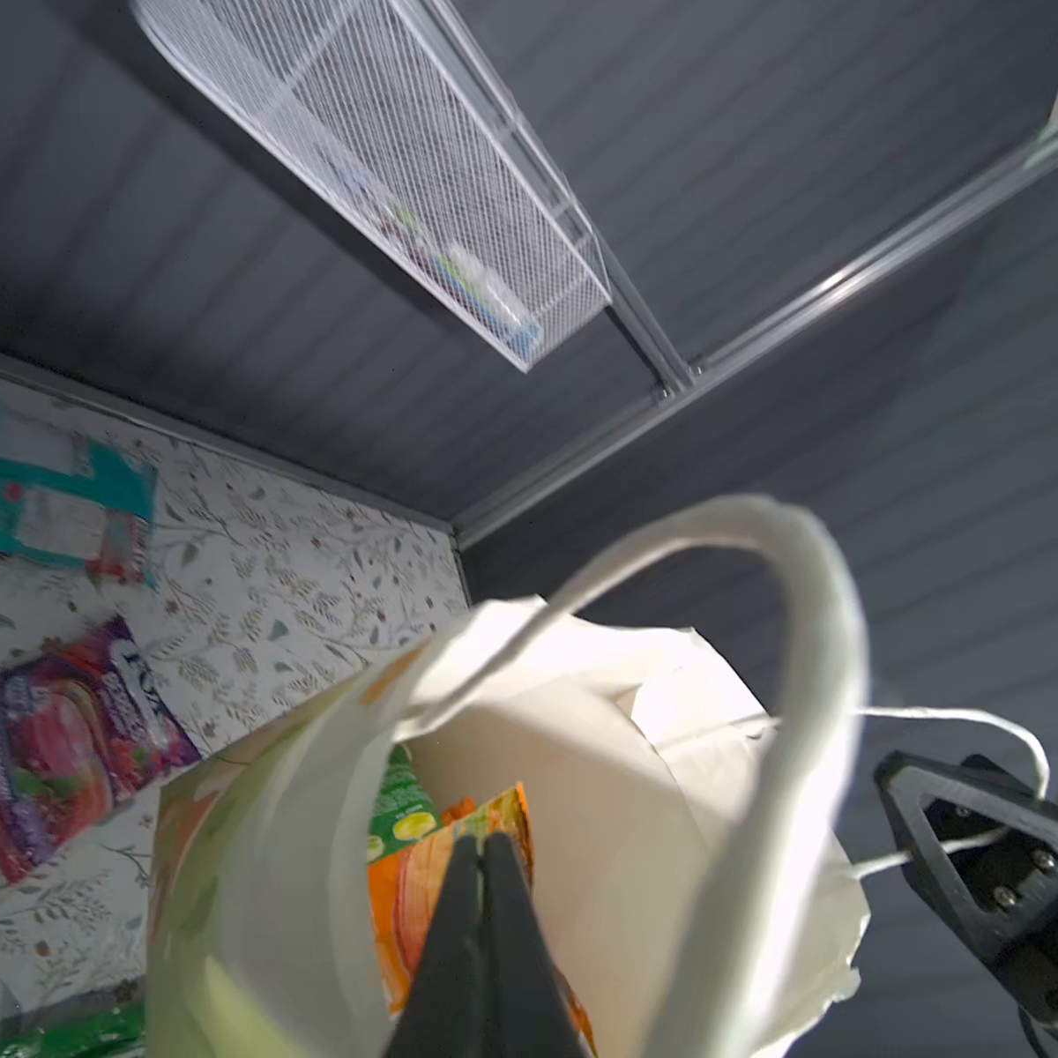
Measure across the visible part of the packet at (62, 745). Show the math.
Physical size ≈ 11.7 cm
Edges: (17, 665), (103, 818)
Size in pixels = √((103 - 17)² + (818 - 665)²) = 176 px
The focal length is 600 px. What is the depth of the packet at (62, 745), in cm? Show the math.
Depth = focal length × physical size / size in pixels = 600 × 11.7 / 176 = 39.9 cm
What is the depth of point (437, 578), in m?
0.954
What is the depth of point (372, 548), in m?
0.852
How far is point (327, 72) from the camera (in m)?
0.336
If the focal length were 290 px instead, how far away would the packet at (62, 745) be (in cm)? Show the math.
Depth = focal length × physical size / size in pixels = 290 × 11.7 / 176 = 19.3 cm
